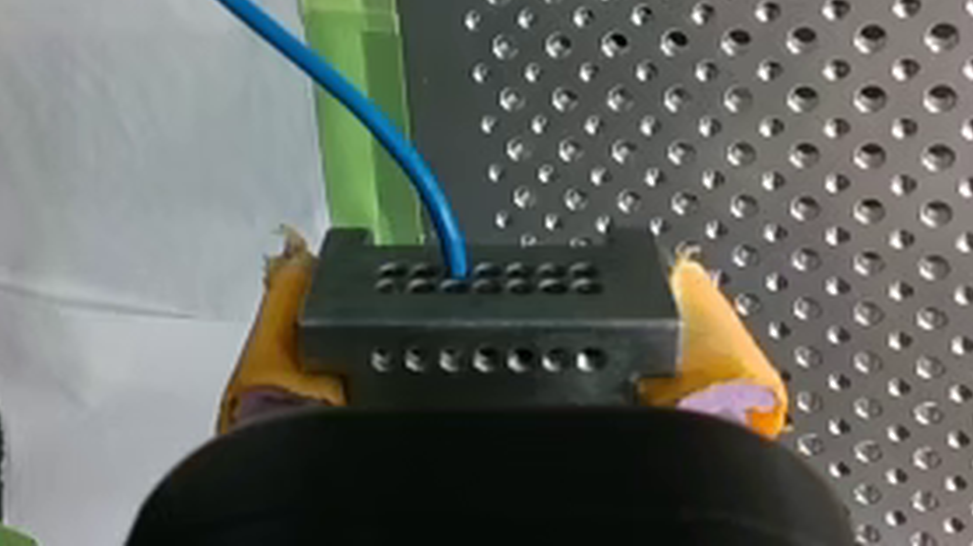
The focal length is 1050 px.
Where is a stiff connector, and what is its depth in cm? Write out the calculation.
Location: (495, 299)
Edges: (299, 318), (677, 318)
Size in pixels = 677 - 299 = 378 px
Actual size ≈ 4.1 cm
Depth = focal length · actual size / size in pixels = 1050 · 4.1 / 378 = 11.4 cm
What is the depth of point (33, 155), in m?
0.504
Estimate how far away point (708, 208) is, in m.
0.372
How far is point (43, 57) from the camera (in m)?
0.468
